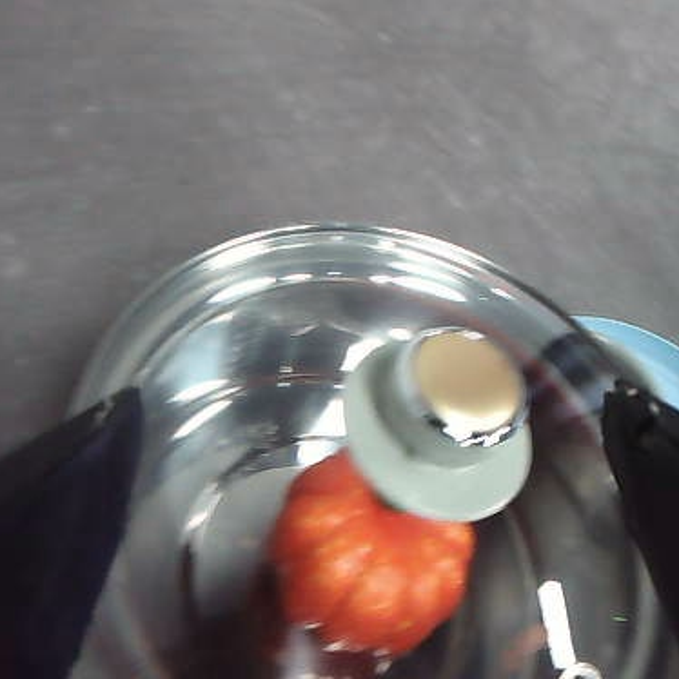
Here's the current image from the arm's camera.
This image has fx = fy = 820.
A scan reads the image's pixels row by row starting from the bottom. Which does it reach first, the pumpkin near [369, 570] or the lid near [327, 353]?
the pumpkin
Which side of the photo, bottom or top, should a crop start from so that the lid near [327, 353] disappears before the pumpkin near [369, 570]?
top
